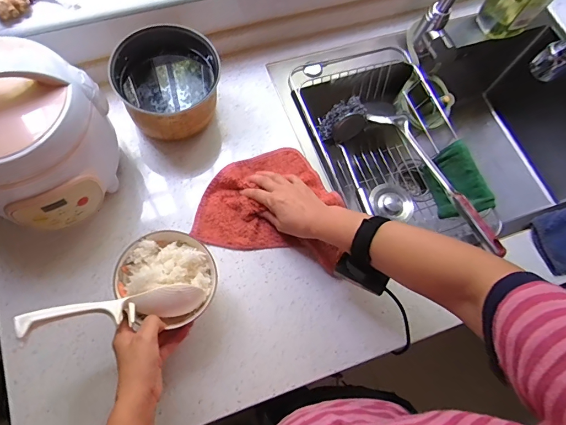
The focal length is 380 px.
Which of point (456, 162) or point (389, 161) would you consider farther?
point (389, 161)

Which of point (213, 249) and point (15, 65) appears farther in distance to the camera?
point (213, 249)

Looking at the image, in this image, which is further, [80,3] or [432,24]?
[432,24]

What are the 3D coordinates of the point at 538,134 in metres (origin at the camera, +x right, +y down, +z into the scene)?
(0.674, -0.206, 1.083)

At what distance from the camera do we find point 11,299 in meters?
0.519

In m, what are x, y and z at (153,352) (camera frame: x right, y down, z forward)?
(-0.141, 0.153, 0.402)

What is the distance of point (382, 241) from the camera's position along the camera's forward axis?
0.467m

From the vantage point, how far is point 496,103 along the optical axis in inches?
43.29

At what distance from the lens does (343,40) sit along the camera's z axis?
2.570ft

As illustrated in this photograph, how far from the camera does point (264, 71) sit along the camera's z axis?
735 mm

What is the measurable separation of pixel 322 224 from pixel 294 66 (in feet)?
1.209

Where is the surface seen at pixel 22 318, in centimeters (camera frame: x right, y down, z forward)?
(-27.0, 10.9, 37.1)

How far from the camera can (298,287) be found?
23.29 inches

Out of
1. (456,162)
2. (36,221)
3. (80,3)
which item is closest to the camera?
(36,221)

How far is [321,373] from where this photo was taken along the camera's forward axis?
552 mm

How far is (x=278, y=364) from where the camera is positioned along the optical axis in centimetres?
54.9

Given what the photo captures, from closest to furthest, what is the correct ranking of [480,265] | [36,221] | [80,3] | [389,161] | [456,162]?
[480,265], [36,221], [80,3], [456,162], [389,161]

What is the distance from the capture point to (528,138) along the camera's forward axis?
1.118 meters

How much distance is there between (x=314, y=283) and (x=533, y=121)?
847mm

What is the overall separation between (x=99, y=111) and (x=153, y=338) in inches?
11.94

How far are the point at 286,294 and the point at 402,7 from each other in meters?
0.653

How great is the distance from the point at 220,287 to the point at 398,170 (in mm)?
447

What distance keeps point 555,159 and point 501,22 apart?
0.430 meters
